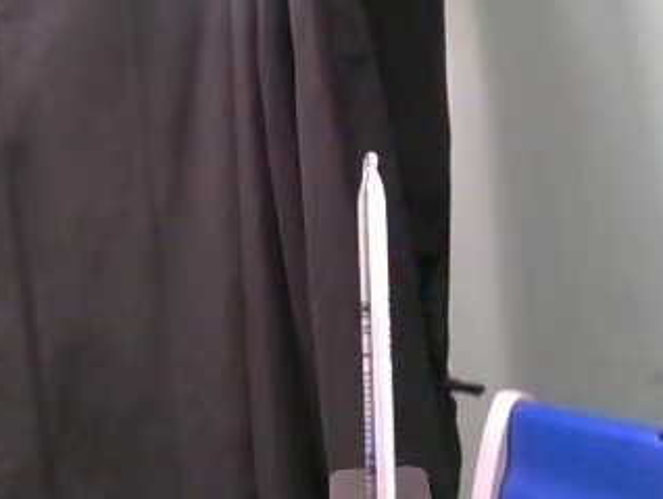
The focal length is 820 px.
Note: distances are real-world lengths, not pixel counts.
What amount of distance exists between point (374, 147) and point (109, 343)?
1.594 ft

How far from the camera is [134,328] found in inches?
45.74

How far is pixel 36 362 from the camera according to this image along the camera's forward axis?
1143 mm

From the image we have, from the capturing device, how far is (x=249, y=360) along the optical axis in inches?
40.92

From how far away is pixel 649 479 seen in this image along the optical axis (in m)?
0.40

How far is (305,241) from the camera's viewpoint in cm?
93.7

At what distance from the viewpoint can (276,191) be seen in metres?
1.00

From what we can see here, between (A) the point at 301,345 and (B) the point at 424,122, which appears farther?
(B) the point at 424,122

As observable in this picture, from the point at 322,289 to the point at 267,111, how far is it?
24.1 cm

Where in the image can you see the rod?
(374, 351)

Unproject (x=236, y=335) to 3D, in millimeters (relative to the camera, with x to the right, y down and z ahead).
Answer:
(-128, 114, 1119)

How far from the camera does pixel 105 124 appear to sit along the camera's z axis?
116.4 cm

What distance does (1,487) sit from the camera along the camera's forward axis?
1133 millimetres

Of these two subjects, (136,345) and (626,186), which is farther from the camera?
(136,345)

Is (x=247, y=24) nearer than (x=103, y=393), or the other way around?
(x=247, y=24)

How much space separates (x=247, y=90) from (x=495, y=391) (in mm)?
607

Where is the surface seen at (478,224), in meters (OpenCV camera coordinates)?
(0.231, -0.040, 1.296)

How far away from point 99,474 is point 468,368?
1.966 feet
